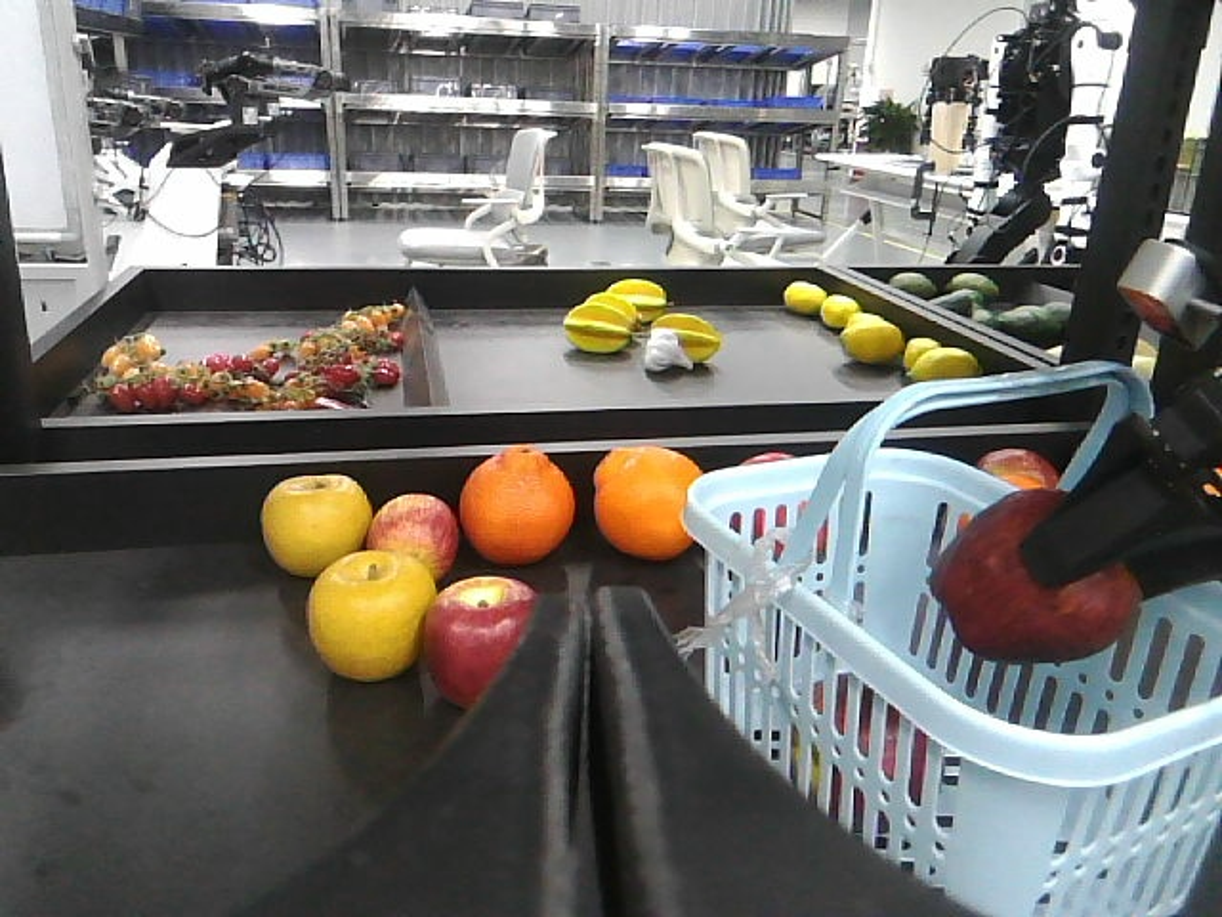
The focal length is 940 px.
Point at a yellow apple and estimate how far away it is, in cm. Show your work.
Pixel: (316, 516)
Endpoints: (268, 547), (360, 489)
Span in pixels = sqrt((360 - 268)^2 + (547 - 489)^2) = 109 px
Actual span: about 7.9 cm
Depth = focal length * actual span / span in pixels = 940 * 7.9 / 109 = 68.1 cm
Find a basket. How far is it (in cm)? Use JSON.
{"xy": [1033, 788], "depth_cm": 36.1}
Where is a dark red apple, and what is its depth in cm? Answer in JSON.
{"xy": [1007, 619], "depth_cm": 41.4}
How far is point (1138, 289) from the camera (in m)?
0.419
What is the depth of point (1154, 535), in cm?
37.4
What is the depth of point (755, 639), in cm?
49.0
